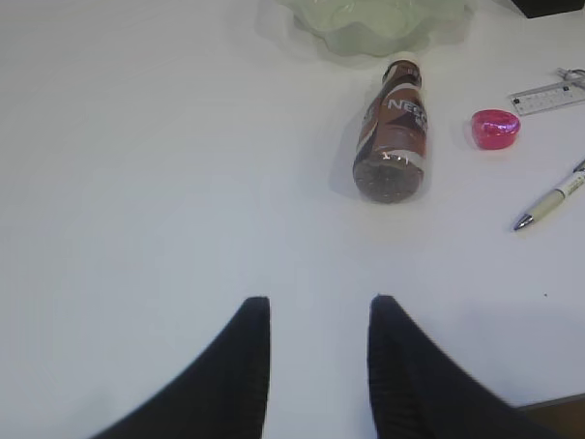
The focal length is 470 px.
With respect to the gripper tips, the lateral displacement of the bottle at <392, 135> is 0.062 m to the right.
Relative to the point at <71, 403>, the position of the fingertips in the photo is higher.
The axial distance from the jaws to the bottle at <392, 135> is 0.275 m.
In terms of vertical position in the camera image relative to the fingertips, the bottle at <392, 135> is further up.
